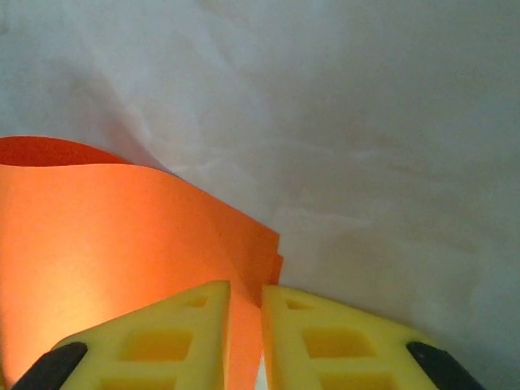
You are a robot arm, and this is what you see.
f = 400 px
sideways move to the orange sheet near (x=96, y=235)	4.1 cm left.
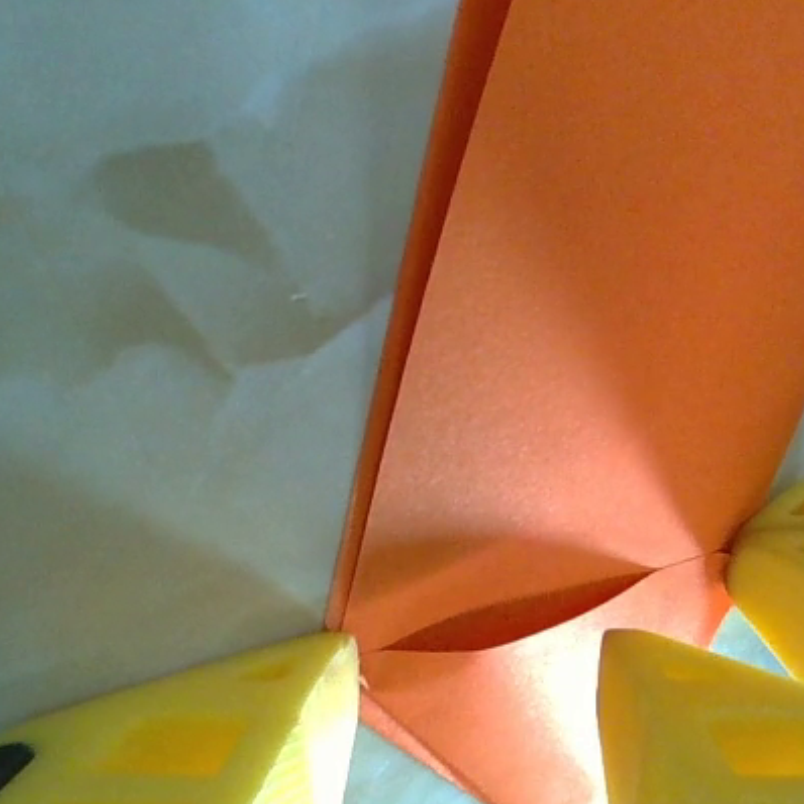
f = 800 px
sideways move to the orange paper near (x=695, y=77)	2.6 cm right.
